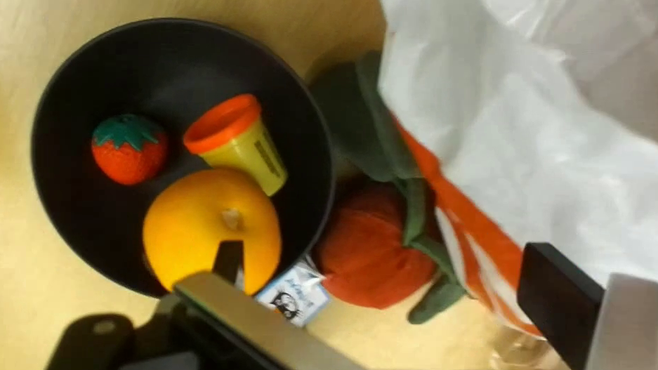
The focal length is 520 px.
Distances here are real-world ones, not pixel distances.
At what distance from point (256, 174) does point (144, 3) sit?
0.404 feet

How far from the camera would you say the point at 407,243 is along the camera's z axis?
0.301 m

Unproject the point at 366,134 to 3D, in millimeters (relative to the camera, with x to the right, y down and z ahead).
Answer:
(21, -30, 306)

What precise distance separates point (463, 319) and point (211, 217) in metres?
0.230

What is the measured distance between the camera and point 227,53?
28.3 centimetres

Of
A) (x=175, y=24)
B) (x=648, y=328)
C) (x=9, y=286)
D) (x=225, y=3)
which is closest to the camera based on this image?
(x=648, y=328)

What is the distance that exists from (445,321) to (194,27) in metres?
0.282

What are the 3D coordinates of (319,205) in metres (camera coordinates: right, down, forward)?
(-0.006, 0.012, 0.294)

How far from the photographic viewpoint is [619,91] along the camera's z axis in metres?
0.335

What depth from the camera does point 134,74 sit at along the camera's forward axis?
0.976ft

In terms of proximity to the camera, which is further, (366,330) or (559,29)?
(366,330)

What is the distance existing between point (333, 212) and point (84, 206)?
152 mm

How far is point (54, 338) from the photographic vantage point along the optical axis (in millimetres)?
407

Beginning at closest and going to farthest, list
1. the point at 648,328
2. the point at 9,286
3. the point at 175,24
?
the point at 648,328 < the point at 175,24 < the point at 9,286

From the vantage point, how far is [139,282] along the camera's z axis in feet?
1.019

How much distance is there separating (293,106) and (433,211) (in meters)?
0.101

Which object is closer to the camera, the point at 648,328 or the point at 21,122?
the point at 648,328

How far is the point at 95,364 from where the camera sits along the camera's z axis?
0.285 ft

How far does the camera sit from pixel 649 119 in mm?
341

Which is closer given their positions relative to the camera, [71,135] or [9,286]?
[71,135]

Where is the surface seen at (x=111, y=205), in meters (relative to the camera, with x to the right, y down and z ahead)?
(-0.139, 0.013, 0.319)

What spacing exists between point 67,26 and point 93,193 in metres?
0.104

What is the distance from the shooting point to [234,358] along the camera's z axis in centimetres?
9.2
